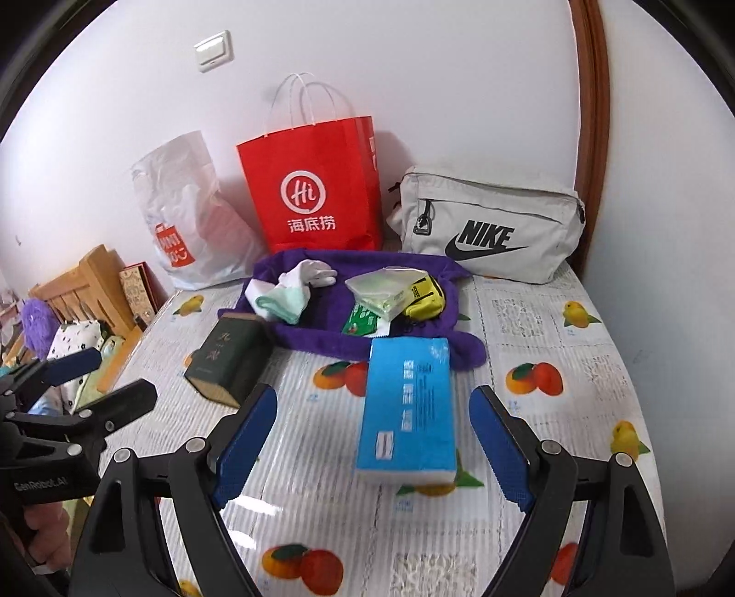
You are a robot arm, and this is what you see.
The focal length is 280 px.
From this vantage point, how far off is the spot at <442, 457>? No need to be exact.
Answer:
It's about 0.21 meters away.
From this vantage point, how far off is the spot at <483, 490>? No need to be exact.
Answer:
It's about 0.23 meters away.
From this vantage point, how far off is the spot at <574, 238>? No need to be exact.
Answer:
It's about 0.43 meters away.
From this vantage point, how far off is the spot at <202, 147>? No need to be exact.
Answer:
It's about 0.39 meters away.
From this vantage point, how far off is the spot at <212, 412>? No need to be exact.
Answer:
It's about 0.33 meters away.
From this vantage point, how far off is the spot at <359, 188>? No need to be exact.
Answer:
It's about 0.44 meters away.
